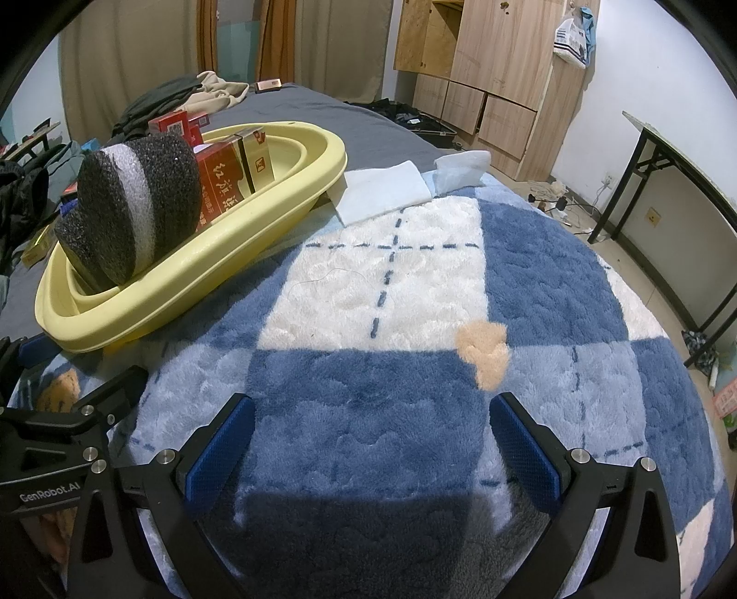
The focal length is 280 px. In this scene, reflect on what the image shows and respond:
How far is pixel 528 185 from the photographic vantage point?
1.562 metres

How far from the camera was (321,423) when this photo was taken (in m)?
0.114

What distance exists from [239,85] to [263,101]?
0.113 m

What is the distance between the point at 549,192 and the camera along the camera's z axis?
155.6 cm

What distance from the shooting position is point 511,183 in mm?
1535

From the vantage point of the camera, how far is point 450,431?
0.353ft

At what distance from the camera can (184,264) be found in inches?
4.54

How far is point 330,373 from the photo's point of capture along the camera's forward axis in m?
0.128

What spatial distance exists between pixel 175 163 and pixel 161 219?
0.098ft

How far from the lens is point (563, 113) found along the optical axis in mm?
1253

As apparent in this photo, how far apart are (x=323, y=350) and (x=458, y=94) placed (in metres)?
2.288

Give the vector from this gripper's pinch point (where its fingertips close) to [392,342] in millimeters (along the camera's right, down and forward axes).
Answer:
(8, -22, 6)

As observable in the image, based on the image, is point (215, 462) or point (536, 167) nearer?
point (215, 462)

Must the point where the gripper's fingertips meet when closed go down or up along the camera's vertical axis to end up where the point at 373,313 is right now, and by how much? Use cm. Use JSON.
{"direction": "up", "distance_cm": 3.5}

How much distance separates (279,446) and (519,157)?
196.0cm

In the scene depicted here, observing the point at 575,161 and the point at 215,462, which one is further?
the point at 575,161

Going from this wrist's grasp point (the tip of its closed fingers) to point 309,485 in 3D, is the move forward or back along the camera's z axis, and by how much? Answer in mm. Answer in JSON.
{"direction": "back", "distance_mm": 31}

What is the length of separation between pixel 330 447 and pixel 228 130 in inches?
12.28

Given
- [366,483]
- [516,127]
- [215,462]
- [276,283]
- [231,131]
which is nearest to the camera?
[215,462]

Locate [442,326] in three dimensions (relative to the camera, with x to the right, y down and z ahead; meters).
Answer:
(0.033, 0.008, 0.135)

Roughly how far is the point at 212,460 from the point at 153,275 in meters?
0.095

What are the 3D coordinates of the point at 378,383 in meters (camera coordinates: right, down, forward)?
(0.003, 0.032, 0.124)

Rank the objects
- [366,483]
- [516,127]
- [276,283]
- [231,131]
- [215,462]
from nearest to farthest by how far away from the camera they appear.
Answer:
[215,462], [366,483], [276,283], [231,131], [516,127]

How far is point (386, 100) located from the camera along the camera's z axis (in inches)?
71.03

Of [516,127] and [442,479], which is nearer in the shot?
[442,479]

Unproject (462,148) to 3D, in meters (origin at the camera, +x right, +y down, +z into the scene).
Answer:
(0.671, -1.208, 1.837)

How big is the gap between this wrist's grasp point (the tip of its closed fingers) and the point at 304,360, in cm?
3.6
